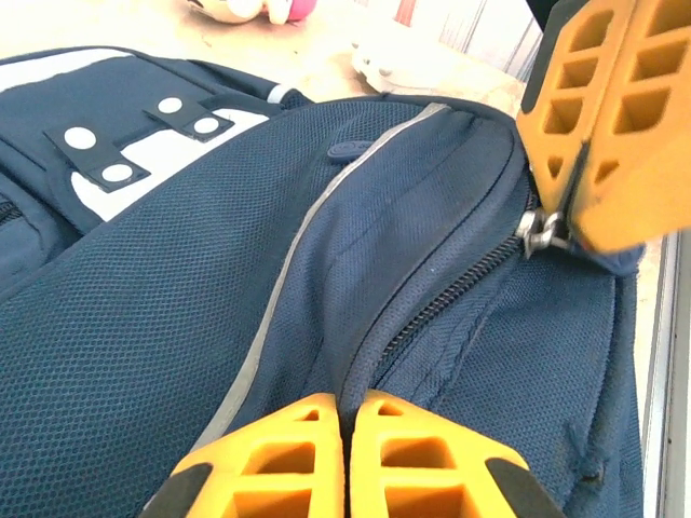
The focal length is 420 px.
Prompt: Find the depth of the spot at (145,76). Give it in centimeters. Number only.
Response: 27.6

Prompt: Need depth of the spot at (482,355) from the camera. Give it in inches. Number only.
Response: 4.1

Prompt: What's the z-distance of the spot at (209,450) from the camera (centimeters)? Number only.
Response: 6.8

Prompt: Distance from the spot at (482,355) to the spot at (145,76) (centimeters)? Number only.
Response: 27.7

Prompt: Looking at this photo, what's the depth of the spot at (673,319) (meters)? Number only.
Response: 0.350

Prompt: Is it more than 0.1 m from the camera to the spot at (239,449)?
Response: No

